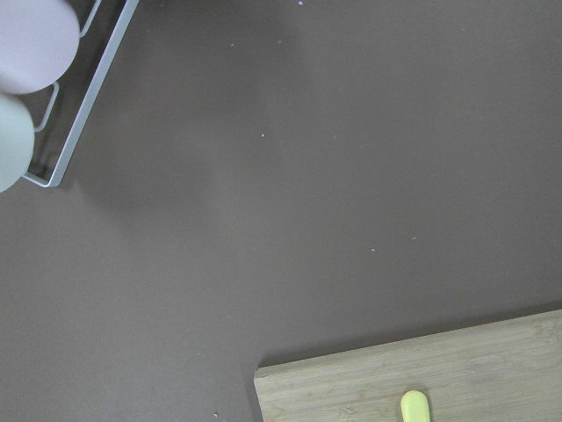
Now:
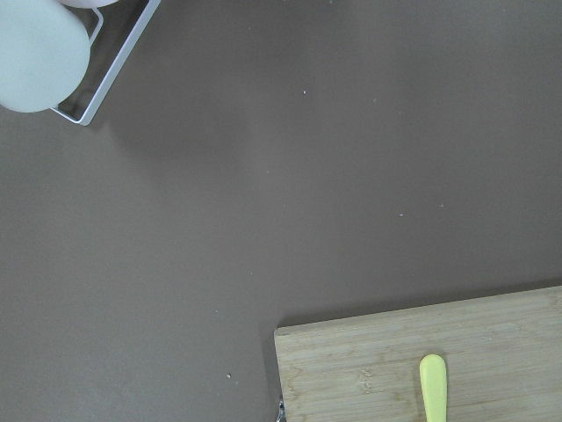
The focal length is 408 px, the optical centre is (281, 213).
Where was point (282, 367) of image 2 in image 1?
[264, 408]
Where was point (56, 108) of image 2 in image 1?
[27, 174]
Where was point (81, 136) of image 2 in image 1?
[53, 197]
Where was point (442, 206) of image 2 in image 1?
[414, 237]
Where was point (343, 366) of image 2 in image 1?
[324, 404]
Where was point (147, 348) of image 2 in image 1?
[136, 393]
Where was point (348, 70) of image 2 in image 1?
[305, 107]
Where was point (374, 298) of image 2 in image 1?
[352, 334]
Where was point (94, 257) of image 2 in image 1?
[78, 310]
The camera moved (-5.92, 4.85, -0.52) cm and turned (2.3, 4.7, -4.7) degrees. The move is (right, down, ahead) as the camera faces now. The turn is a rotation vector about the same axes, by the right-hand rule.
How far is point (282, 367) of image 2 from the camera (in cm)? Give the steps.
In image 1: (264, 408)
Lens distortion: small
Corrected for the turn = (264, 408) rotated by (-2.3, -4.7, 4.7) degrees = (212, 427)
Parallax in x = 212 - 282 = -70 px
Pixels from centre = 212 - 281 = -69 px
Depth = (focal length · move right - pixels from centre · move ahead) / parallax = (408 · (-5.92) - (-69) · (-0.52)) / (-70) = (-2415.36 - 35.88) / (-70) = -2451.24 / (-70) = 35.0 cm
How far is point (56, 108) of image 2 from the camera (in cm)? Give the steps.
In image 1: (27, 174)
Lens distortion: small
Corrected for the turn = (27, 174) rotated by (-2.3, -4.7, 4.7) degrees = (-17, 166)
Parallax in x = -17 - 56 = -73 px
Pixels from centre = -17 - 281 = -298 px
Depth = (focal length · move right - pixels from centre · move ahead) / parallax = (408 · (-5.92) - (-298) · (-0.52)) / (-73) = (-2415.36 - 154.96) / (-73) = -2570.32 / (-73) = 35.2 cm
